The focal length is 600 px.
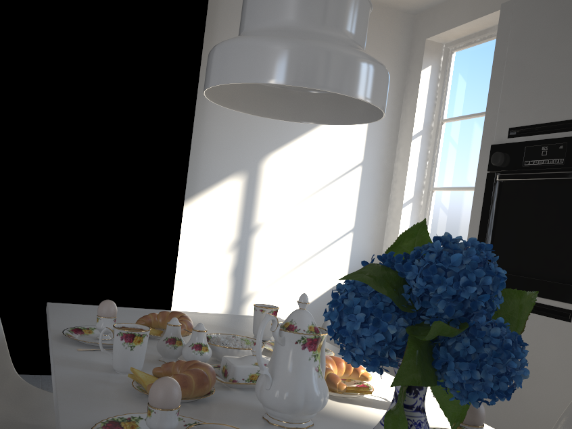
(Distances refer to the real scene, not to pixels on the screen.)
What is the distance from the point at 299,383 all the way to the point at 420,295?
38 cm

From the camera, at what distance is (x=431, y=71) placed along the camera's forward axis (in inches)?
165

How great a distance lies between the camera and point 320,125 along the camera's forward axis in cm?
408

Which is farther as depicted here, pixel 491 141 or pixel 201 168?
pixel 201 168

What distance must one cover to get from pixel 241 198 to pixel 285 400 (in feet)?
9.64

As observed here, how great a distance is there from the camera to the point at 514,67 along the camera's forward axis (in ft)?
8.57

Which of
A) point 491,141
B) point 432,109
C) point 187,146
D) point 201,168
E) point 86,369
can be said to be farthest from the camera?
point 432,109

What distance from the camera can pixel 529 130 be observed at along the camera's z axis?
98.6 inches

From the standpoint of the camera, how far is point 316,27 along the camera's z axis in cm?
113

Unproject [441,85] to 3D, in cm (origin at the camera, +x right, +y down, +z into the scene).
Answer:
(106, -88, 419)

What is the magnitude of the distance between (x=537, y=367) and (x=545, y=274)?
1.16 ft

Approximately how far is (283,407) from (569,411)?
666 millimetres

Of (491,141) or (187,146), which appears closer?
(491,141)

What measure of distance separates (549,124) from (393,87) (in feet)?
6.52

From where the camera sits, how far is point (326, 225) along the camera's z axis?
4.12 m

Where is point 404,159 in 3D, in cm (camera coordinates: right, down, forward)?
(82, -38, 420)

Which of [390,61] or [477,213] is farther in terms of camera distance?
[390,61]

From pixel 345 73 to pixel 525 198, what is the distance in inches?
63.9

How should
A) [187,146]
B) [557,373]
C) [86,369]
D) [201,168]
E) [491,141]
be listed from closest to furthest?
[86,369] → [557,373] → [491,141] → [187,146] → [201,168]

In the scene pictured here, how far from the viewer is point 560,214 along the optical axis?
89.7 inches

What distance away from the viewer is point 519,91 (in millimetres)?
2566

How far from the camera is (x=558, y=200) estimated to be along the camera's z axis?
90.4 inches

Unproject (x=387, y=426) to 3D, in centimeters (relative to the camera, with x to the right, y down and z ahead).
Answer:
(12, 25, 69)
